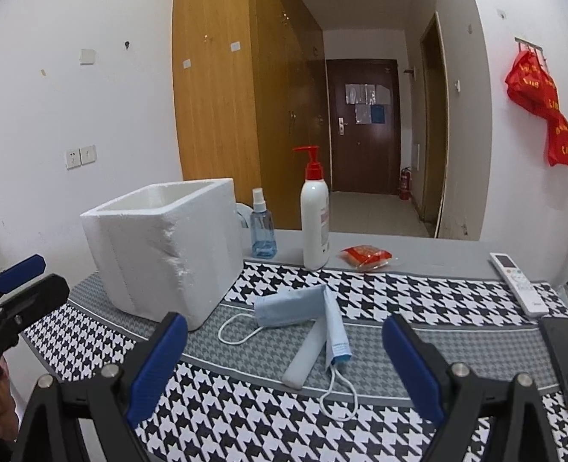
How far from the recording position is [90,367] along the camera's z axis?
229 mm

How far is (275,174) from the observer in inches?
69.04

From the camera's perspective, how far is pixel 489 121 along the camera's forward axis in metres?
0.913

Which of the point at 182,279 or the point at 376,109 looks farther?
the point at 376,109

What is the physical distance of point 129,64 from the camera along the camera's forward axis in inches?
41.84

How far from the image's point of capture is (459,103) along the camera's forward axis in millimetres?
1291

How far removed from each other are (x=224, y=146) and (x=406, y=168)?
2896 millimetres

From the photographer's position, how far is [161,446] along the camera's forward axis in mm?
154

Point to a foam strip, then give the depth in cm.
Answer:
(307, 356), 25.0 cm

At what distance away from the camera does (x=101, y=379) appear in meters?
0.057

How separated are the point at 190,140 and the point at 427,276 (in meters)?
1.600

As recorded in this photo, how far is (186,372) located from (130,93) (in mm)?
1497

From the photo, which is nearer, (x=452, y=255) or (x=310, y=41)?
(x=452, y=255)

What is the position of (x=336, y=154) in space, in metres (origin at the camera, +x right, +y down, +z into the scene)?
(0.787, -1.142, 3.744)

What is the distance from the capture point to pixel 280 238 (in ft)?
1.856

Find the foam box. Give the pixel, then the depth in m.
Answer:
(164, 251), 0.262 m

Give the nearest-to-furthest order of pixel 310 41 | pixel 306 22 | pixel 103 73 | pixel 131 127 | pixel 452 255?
1. pixel 452 255
2. pixel 103 73
3. pixel 131 127
4. pixel 306 22
5. pixel 310 41

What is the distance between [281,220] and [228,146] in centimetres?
67.6

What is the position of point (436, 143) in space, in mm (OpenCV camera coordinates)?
(1563, -920, 2258)
